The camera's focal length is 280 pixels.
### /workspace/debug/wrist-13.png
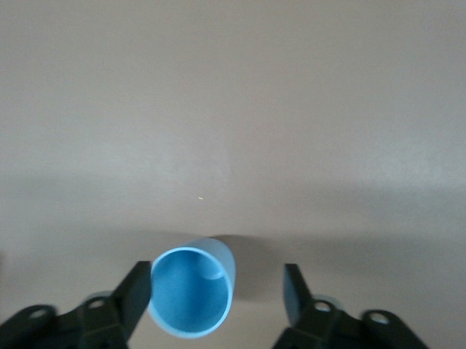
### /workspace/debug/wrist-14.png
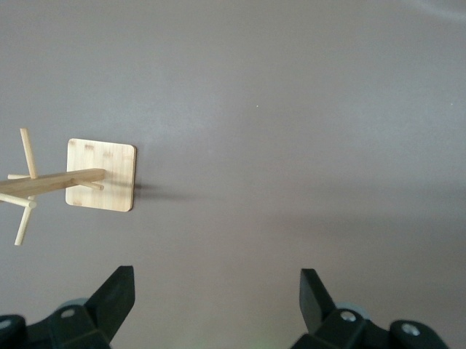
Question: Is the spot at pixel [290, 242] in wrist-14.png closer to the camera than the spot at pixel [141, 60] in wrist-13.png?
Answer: no

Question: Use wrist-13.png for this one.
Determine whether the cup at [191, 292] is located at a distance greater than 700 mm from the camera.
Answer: no

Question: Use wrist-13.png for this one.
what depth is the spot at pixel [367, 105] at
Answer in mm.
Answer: 331

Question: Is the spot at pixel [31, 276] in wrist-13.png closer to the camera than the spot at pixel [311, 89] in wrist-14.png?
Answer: yes

